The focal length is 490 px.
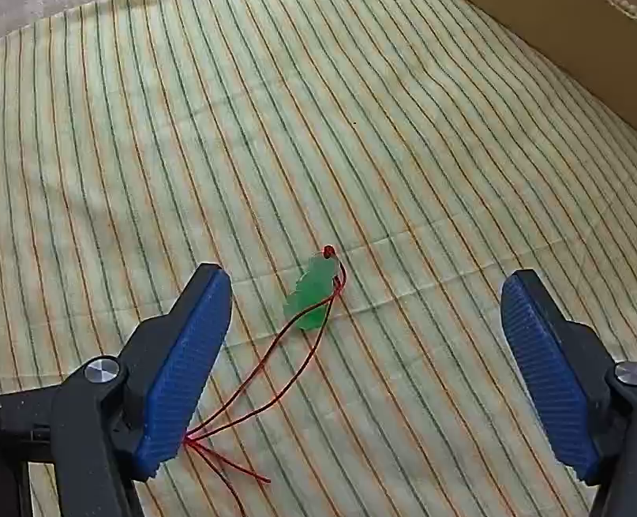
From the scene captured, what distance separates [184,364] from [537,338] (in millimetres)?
70

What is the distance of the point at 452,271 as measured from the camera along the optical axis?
0.190 metres

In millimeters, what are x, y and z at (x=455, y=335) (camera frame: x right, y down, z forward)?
(52, 31, 181)

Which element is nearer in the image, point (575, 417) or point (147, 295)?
point (575, 417)

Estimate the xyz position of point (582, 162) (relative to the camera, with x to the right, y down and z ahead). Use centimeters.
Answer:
(13.3, -4.3, 21.6)

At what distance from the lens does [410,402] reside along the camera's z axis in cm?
17.0

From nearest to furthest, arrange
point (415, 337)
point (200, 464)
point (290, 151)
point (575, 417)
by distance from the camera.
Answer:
point (575, 417) < point (200, 464) < point (415, 337) < point (290, 151)

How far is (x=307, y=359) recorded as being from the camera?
16.9cm

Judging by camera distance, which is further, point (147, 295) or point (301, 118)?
point (301, 118)

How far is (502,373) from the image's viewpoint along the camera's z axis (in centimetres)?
17.6

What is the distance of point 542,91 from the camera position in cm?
23.1

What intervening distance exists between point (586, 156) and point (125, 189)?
0.220m

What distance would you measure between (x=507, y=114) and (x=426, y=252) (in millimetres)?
92

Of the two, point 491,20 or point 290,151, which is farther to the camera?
point 491,20

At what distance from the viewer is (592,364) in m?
0.078

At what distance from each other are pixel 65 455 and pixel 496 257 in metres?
0.175

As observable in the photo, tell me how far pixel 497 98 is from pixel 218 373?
0.609 feet

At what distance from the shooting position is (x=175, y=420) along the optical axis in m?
0.087

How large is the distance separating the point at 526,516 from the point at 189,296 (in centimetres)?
14.8

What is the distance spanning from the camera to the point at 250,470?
15.7cm

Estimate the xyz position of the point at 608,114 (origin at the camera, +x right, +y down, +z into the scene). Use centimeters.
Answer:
(16.6, -7.6, 23.3)

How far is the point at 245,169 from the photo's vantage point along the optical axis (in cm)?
19.9

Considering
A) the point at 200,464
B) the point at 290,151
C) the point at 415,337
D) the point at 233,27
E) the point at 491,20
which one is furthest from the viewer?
the point at 491,20
